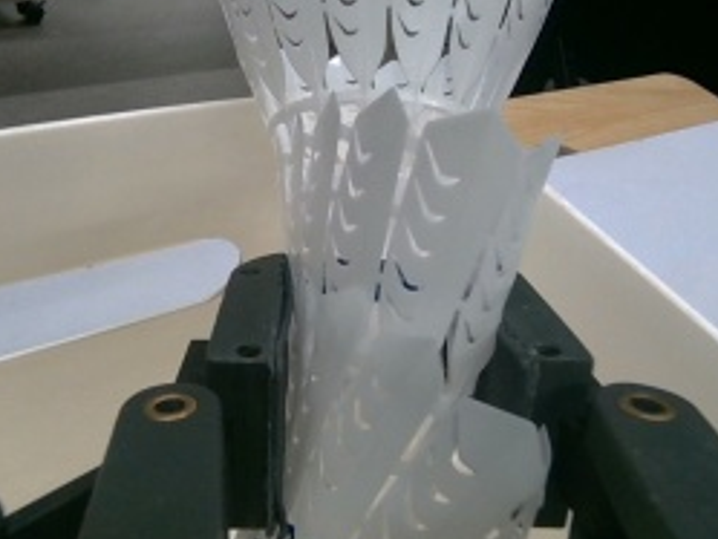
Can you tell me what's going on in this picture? A dark two-fingered gripper is around a stack of nested, translucent white shuttlecocks, with a pale tray behind them.
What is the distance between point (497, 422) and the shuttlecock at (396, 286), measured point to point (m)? 0.020
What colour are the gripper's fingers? They are a very dark grey, close to black.
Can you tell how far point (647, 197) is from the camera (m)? 0.431
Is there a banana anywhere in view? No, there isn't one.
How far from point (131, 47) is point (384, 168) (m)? 1.703
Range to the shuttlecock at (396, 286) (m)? 0.080
